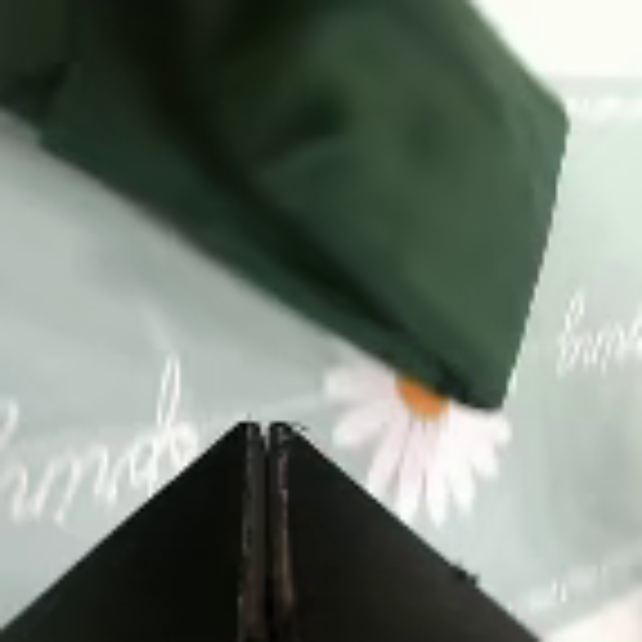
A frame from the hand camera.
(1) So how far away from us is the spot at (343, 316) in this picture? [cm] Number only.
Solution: 44.1
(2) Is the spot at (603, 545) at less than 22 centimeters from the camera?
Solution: No
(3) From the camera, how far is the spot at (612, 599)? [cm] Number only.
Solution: 55.4
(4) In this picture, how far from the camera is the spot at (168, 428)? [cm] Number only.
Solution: 38.1
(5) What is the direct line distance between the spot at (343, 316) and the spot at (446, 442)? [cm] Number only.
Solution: 8.2
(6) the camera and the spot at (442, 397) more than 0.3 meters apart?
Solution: Yes
